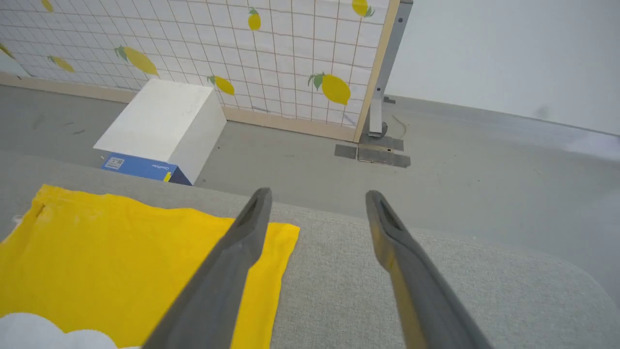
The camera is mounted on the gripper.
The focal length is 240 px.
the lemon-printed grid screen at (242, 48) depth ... 23.9 inches
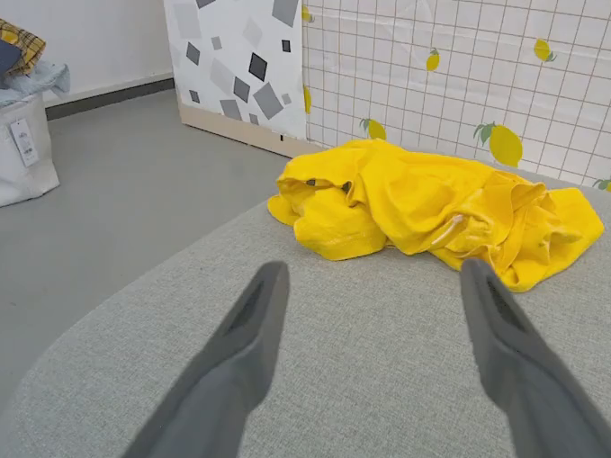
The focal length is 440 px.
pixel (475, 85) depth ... 37.7 inches
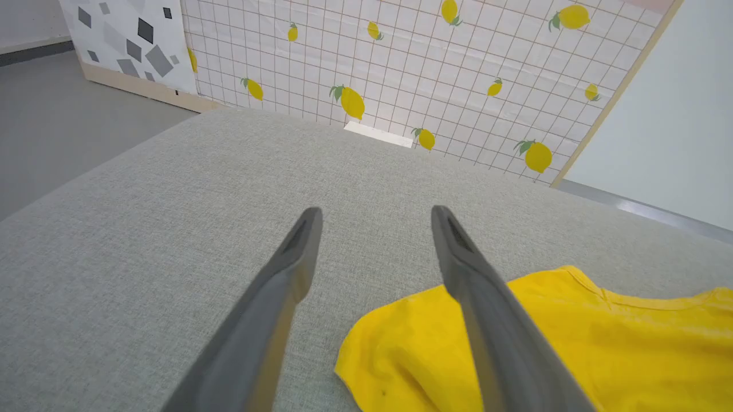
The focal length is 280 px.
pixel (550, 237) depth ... 10.9 inches
